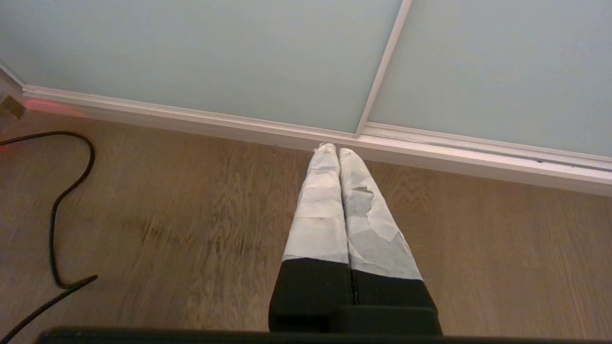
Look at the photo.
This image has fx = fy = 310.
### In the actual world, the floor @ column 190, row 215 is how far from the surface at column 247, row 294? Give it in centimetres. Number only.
22.4

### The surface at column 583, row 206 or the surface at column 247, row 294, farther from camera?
surface at column 583, row 206

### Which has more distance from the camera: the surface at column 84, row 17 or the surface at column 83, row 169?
surface at column 83, row 169

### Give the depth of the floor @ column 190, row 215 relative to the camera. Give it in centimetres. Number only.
72.7

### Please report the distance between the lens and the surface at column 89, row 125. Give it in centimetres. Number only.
81.2

